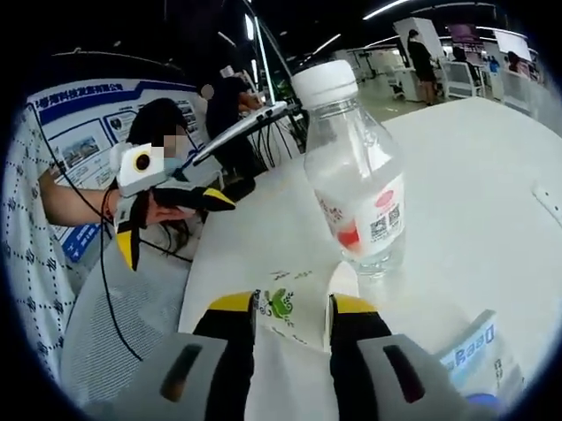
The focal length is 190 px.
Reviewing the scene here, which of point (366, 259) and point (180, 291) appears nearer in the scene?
point (366, 259)

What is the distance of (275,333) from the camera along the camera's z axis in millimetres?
159

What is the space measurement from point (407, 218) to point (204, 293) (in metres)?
0.304

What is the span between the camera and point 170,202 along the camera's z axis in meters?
0.244

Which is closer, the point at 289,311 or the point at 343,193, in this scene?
the point at 343,193

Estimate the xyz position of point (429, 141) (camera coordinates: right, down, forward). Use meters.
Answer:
(0.308, -0.149, 0.279)

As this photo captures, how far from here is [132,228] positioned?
0.534ft

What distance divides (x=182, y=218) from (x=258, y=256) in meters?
0.141

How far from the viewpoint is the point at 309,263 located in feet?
0.700

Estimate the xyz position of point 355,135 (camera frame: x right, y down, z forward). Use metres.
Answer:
(0.035, -0.036, 0.079)

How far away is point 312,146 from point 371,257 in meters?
0.083

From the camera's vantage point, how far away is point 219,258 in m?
0.302

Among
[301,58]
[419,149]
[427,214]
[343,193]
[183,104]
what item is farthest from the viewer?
[301,58]

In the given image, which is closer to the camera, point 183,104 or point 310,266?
point 310,266

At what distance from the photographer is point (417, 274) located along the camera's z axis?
0.135m

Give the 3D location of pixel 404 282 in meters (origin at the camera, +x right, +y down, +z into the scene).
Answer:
(0.115, 0.068, 0.138)

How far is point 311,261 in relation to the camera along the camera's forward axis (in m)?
0.214

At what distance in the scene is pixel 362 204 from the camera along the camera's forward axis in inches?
3.53

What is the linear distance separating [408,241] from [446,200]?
89mm

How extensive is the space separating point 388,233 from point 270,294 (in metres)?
0.095

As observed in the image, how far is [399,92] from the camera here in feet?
9.268

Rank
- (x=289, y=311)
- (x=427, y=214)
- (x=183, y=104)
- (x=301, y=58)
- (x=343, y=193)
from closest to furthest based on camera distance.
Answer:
(x=343, y=193)
(x=289, y=311)
(x=427, y=214)
(x=183, y=104)
(x=301, y=58)

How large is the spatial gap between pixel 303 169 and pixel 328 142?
0.335 metres
